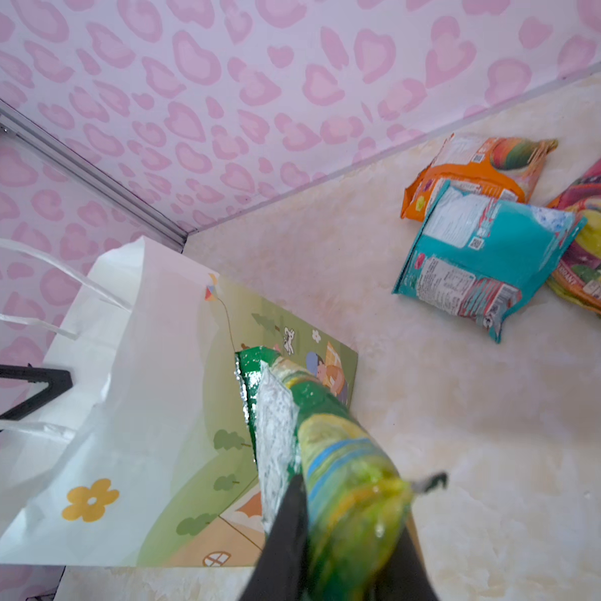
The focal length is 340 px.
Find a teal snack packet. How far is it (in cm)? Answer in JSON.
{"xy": [490, 247], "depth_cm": 33.8}
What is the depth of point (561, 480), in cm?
26.7
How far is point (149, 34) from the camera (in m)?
0.484
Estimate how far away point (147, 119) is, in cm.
60.8
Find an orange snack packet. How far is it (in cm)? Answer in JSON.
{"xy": [494, 168], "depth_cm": 37.9}
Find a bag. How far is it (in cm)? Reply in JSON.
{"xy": [143, 493], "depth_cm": 19.9}
